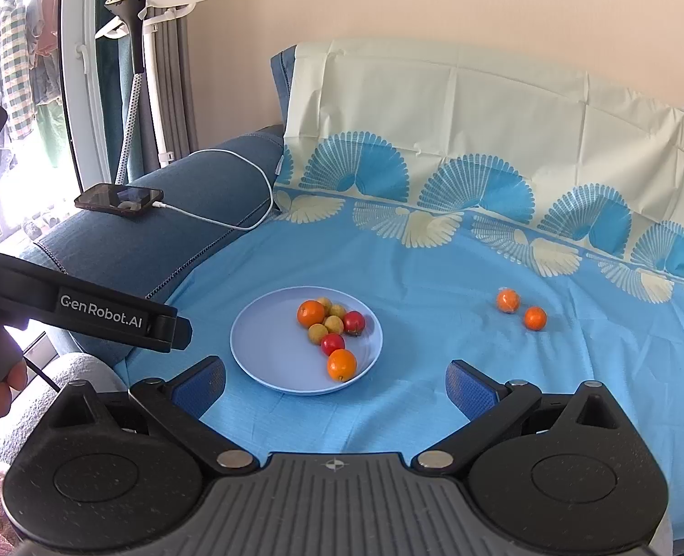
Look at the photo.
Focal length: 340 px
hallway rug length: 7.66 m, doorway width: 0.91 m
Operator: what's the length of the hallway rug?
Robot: The hallway rug is 7.66 m long.
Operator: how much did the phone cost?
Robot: can't tell from the photo
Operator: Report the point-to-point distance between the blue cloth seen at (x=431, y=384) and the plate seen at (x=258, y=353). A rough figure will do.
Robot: roughly 9 inches
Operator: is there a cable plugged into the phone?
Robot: Yes, a white cable is plugged into it.
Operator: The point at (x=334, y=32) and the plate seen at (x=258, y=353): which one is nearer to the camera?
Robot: the plate seen at (x=258, y=353)
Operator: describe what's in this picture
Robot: A gripper with two black fingers faces a blue cloth with a plate of small round fruit, two orange fruits off to the right, and a phone plugged in on a denim-like cushion.
